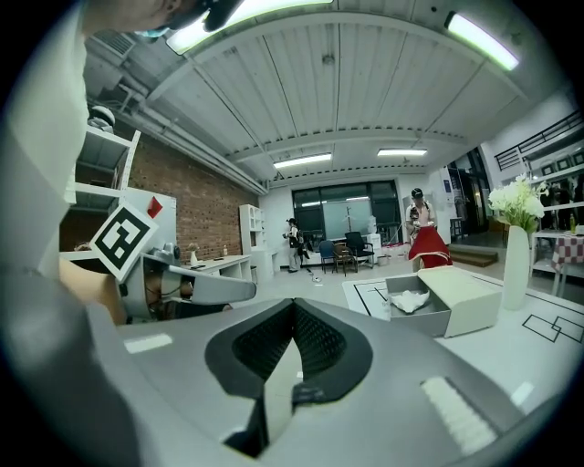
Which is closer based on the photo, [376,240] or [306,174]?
[376,240]

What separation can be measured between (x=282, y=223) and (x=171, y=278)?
13.457 feet

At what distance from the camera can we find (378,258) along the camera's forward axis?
320.1 cm

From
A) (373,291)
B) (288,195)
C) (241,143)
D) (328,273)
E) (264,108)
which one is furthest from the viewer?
(288,195)

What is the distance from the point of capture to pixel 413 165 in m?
3.224

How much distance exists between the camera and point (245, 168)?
3.162 m

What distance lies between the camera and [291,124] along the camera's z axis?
1980mm

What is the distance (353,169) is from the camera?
3841mm

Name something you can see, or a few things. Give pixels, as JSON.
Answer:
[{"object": "box", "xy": [456, 315]}]

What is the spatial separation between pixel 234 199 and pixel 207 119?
1841 millimetres

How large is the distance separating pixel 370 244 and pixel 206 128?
13.602 ft

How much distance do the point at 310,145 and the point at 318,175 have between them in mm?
1805

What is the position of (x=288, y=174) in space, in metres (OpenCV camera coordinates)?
(-0.182, -1.732, 4.004)

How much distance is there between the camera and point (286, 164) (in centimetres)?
267.9

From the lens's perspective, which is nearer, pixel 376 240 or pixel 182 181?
pixel 182 181

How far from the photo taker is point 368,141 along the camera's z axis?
2462 mm

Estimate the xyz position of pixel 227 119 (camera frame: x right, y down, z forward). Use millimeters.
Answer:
(-1039, -1730, 1659)

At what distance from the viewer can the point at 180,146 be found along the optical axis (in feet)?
4.789
